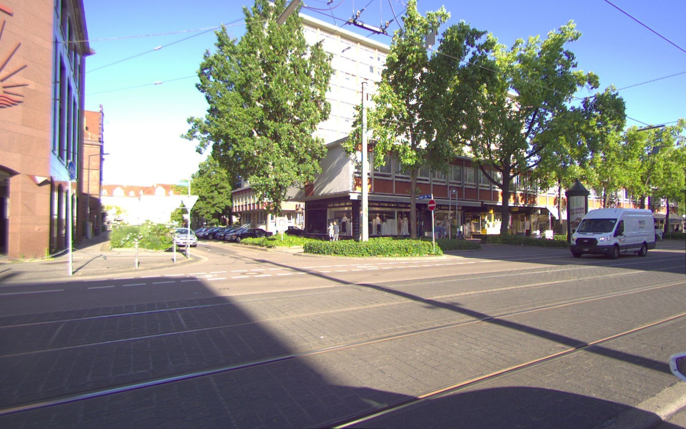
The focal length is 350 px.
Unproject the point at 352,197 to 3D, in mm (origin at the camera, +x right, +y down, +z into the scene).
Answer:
(612, -1568, 30019)

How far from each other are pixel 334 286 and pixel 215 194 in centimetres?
7300

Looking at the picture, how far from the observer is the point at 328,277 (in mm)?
10964

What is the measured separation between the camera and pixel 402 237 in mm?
23045

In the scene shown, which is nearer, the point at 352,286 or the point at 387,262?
the point at 352,286

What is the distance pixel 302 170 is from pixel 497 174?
1705cm

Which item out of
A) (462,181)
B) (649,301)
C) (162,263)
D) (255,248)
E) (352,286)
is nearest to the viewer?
(649,301)

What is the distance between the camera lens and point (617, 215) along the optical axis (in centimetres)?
1907

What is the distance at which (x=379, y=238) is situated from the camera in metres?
22.2

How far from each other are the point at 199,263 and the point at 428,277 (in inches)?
398

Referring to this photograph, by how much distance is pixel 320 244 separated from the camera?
67.6 feet

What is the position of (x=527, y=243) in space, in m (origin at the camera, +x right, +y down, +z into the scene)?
(13.86, 1.96, 26.73)

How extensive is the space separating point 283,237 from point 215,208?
55172 mm

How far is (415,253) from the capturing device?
62.5 feet

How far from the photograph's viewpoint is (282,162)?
25.7 m

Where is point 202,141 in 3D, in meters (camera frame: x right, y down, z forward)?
(-11.84, -5.97, 29.07)

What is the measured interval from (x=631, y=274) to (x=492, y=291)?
18.9ft

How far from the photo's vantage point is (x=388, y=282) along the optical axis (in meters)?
10.2

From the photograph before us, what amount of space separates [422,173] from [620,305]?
1007 inches

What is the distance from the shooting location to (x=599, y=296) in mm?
7675

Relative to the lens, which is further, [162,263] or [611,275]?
[162,263]

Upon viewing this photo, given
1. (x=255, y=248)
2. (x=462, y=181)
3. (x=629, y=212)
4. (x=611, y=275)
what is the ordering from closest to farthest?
(x=611, y=275) → (x=629, y=212) → (x=255, y=248) → (x=462, y=181)

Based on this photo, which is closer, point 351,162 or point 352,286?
point 352,286
